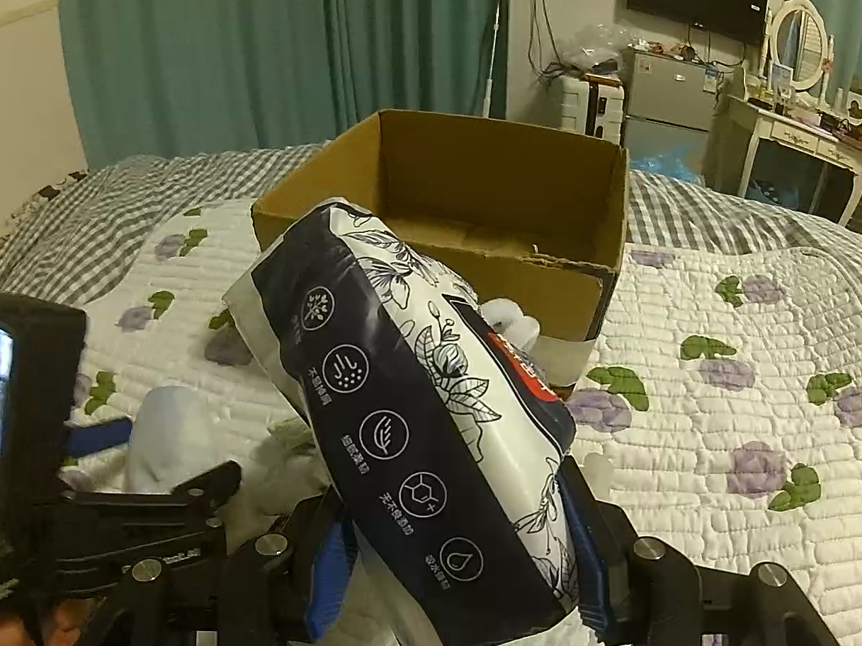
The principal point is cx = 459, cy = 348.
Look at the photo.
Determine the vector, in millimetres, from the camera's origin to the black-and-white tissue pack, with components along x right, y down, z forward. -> (-8, 15, 92)
